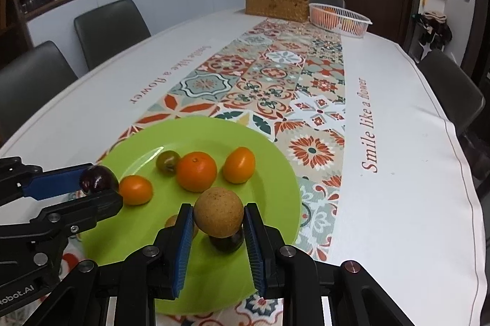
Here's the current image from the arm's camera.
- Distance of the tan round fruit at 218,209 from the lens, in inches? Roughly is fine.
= 4
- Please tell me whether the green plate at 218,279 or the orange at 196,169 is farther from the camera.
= orange
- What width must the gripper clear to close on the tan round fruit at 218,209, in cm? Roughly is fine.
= 3
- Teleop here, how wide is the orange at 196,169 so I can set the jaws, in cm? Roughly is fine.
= 4
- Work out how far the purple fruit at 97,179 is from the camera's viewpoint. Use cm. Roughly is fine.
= 12
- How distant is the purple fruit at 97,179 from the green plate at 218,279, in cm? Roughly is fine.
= 11
